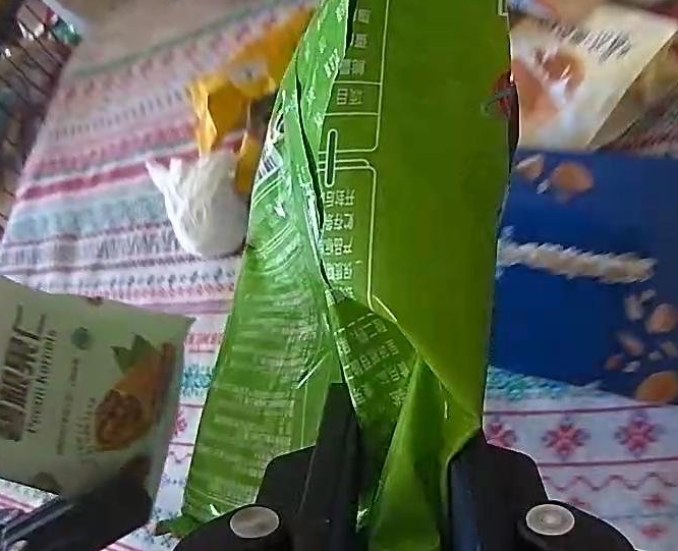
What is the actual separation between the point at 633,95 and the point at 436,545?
22.9 centimetres

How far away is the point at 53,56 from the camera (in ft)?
2.271

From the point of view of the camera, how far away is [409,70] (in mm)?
99

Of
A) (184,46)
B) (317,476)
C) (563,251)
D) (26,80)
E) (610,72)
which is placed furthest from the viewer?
(26,80)

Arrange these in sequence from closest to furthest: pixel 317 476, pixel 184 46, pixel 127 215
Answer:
1. pixel 317 476
2. pixel 127 215
3. pixel 184 46

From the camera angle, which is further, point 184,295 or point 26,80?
point 26,80

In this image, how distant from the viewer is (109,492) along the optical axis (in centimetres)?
19.8

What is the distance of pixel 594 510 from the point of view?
0.201 meters

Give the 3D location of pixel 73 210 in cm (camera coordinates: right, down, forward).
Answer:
(-21.3, -4.9, 46.9)

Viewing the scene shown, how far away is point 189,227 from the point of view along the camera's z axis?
0.332 m

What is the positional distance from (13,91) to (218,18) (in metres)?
0.322

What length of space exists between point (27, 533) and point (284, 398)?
133 millimetres

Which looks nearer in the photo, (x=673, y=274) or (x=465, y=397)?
(x=465, y=397)

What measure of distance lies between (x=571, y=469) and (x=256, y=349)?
5.59 inches

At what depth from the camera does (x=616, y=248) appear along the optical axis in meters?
0.207

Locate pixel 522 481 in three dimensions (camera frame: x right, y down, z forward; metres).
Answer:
(0.026, 0.030, 0.086)

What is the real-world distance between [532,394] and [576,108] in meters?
0.125

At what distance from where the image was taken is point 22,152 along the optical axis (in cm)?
66.3

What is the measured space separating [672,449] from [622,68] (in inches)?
6.41

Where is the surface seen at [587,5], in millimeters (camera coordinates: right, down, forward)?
(125, -137, 281)

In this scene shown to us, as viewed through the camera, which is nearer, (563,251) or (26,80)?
(563,251)

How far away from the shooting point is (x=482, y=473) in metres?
0.086

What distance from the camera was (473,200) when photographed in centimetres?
9.6
